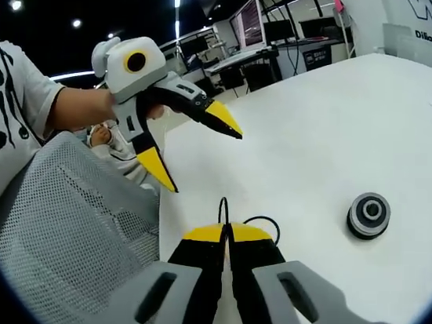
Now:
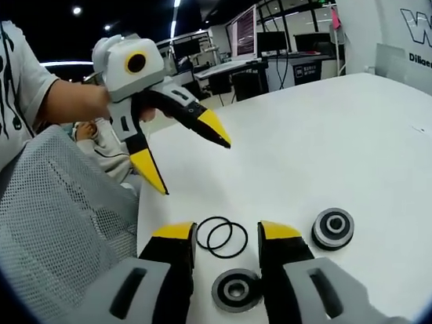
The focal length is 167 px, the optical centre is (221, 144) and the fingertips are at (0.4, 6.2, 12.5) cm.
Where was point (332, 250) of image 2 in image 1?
[369, 239]
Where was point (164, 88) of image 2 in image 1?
[168, 83]
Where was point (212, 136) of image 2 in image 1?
[222, 128]
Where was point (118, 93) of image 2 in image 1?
[122, 94]
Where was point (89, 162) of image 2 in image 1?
[105, 167]
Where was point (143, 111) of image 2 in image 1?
[150, 109]
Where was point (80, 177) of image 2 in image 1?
[96, 182]
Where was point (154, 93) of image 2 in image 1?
[159, 90]
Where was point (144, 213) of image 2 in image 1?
[164, 213]
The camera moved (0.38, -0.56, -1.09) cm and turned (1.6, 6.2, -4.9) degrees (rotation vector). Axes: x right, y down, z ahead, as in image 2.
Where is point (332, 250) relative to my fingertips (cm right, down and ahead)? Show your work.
In image 1: (369, 239)
Lens distortion: too large to triangulate
Depth by eye ~ 10.5 cm
Right of the camera ~ 10.3 cm
Down from the camera ~ 9.8 cm
Offset = (right, down, depth) - fingertips = (10.3, 9.8, 10.5) - (0.4, 6.2, 12.5) = (9.9, 3.6, -2.0) cm
Between the fingers? no
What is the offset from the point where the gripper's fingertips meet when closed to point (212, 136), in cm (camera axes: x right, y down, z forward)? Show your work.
In image 1: (222, 128)
Lens distortion: small
Corrected for the turn = (222, 128) rotated by (-1.6, -6.2, 4.9) degrees = (205, 132)
Disparity in x = 205 - 212 = -7 px, too small to triangulate
Depth by eye ~ 18.4 cm
Right of the camera = (x - centre x) * depth / focal length = (212 - 221) * 18.4 / 167 = -1.0 cm
Down from the camera = (y - centre y) * depth / focal length = (136 - 144) * 18.4 / 167 = -0.9 cm
Offset = (right, down, depth) - fingertips = (-1.0, -0.9, 18.4) - (0.4, 6.2, 12.5) = (-1.4, -7.1, 5.9) cm
Between the fingers? no
